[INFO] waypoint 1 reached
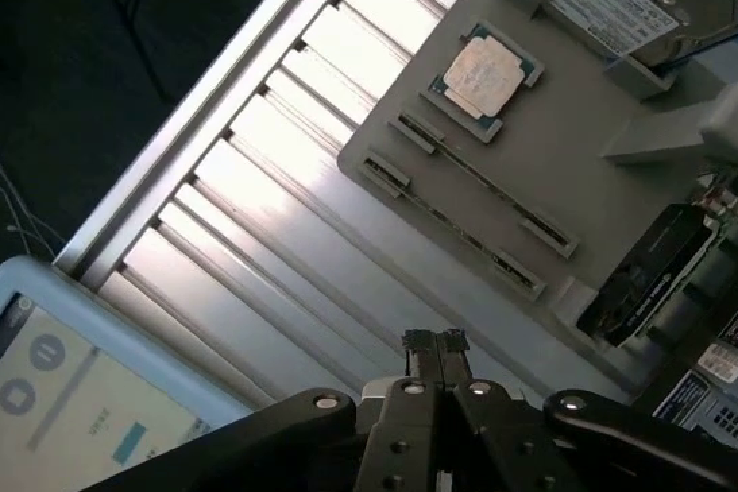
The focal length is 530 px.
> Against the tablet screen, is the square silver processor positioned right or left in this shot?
right
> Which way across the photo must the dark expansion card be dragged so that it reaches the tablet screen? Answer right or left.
left
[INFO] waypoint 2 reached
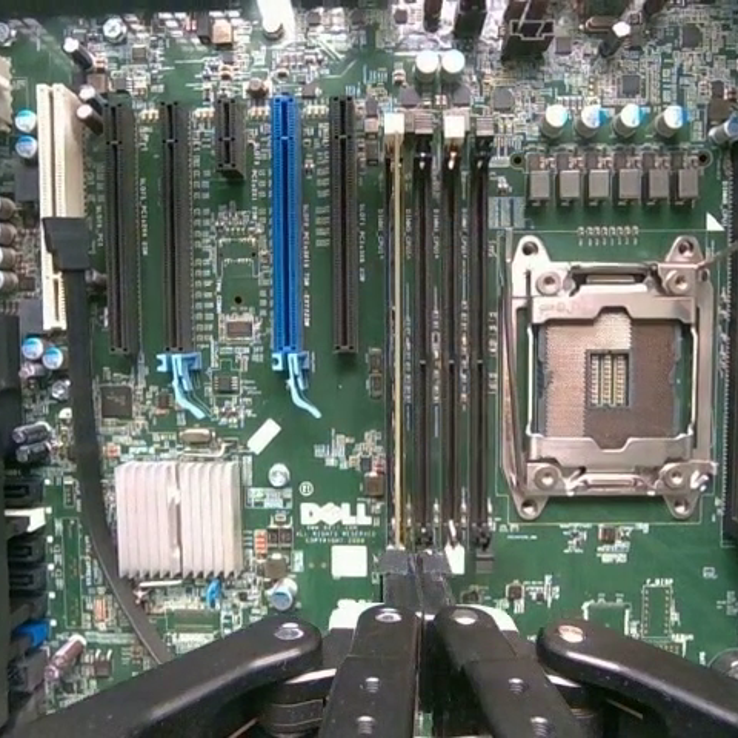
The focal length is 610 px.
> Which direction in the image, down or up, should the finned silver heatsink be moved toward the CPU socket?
up
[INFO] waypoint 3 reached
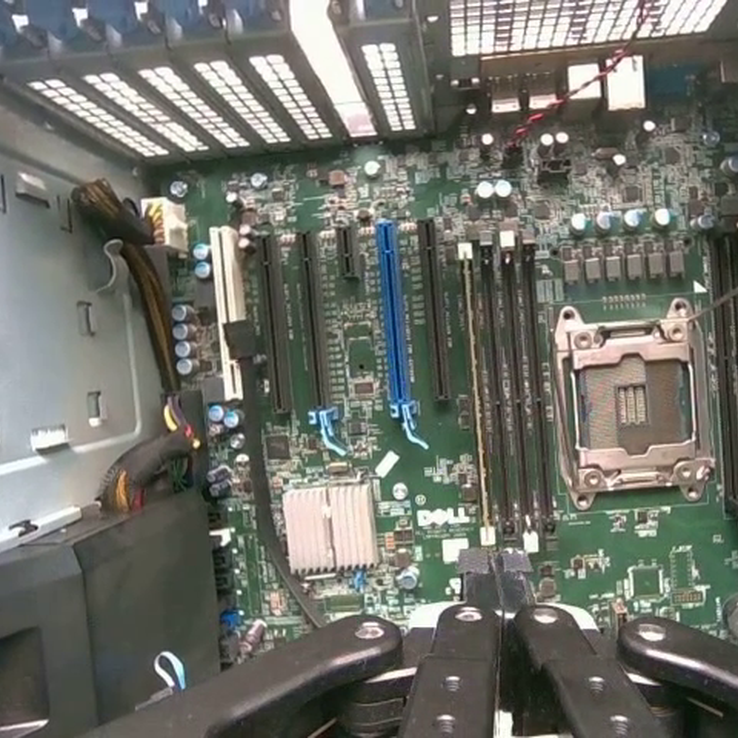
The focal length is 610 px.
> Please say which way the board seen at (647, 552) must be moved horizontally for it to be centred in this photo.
left
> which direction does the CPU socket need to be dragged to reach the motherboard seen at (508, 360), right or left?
left
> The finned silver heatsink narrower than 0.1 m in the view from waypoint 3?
yep
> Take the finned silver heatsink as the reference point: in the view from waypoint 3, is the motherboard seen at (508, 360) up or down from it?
up
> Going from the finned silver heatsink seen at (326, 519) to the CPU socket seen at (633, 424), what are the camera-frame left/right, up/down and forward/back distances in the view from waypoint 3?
right by 0.157 m; up by 0.049 m; back by 0.002 m
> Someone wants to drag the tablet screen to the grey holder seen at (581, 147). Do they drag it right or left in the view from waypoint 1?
right
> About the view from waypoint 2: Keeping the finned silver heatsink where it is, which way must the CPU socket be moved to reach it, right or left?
left
